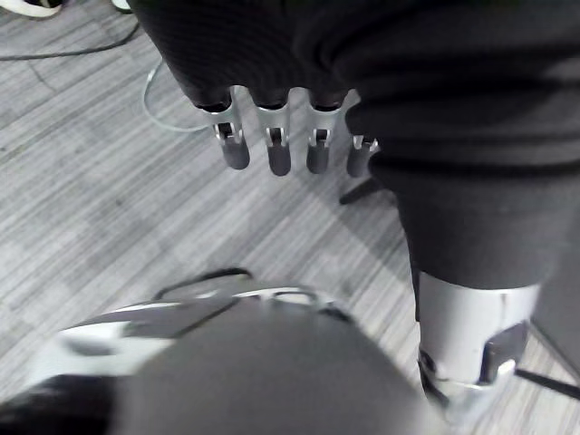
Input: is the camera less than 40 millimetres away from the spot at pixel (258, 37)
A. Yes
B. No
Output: B
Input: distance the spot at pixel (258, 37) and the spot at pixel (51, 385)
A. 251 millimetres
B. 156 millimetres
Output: B
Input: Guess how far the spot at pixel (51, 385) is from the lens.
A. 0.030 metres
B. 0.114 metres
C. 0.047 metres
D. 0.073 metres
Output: B
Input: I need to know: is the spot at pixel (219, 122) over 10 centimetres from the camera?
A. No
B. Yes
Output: B
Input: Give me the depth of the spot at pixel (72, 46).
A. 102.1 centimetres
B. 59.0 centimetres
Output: B
